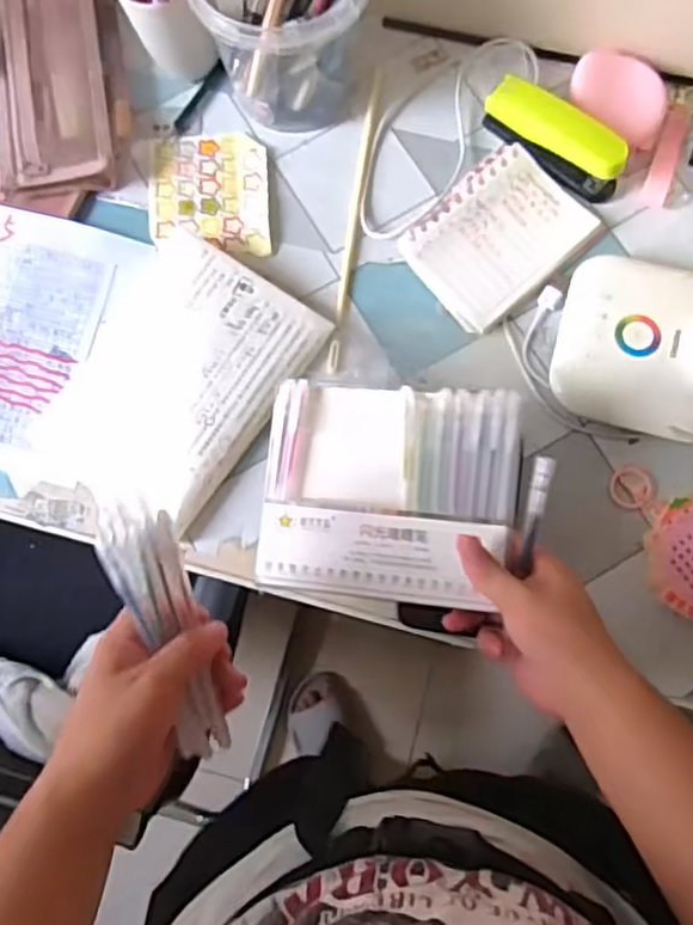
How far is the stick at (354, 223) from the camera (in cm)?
63.0
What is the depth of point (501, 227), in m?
0.61
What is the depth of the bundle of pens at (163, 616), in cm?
44.7
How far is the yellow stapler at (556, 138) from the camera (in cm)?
61.5
